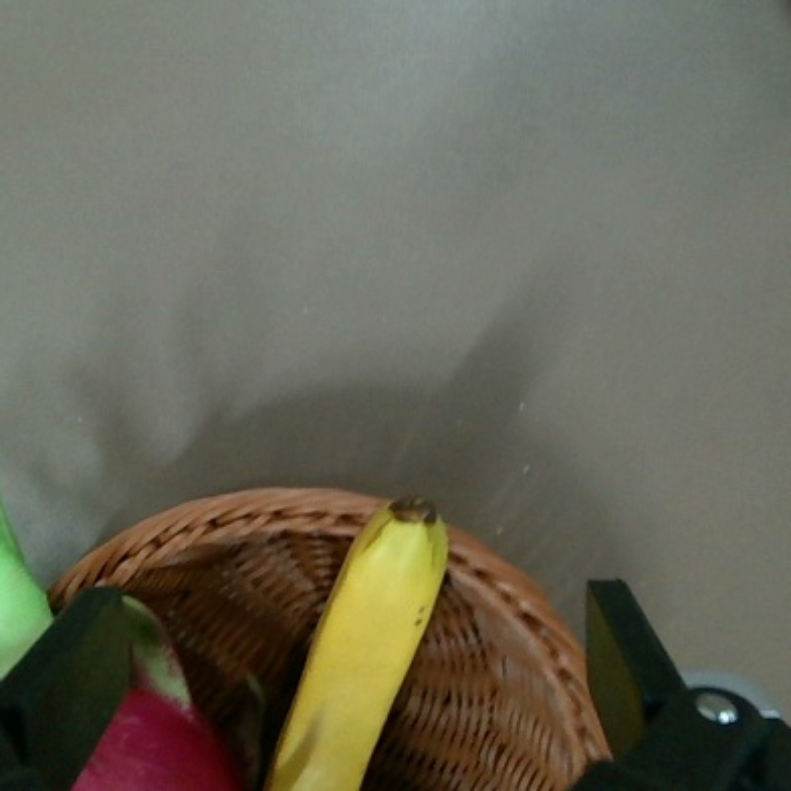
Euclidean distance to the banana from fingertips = 93 mm
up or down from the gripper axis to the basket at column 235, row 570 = down
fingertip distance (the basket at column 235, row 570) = 195 mm
